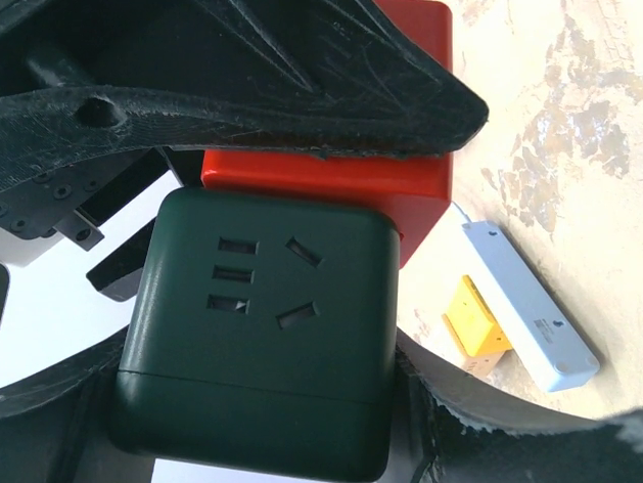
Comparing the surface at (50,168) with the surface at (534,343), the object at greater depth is the surface at (534,343).
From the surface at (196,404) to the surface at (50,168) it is 6.2 centimetres.
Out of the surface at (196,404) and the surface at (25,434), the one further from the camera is the surface at (196,404).
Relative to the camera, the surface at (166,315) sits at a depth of 8.9 centimetres.
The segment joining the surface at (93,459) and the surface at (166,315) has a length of 3.0 centimetres.
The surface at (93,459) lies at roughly 7.9 centimetres from the camera.
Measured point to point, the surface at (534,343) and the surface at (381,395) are 32.4 centimetres apart.
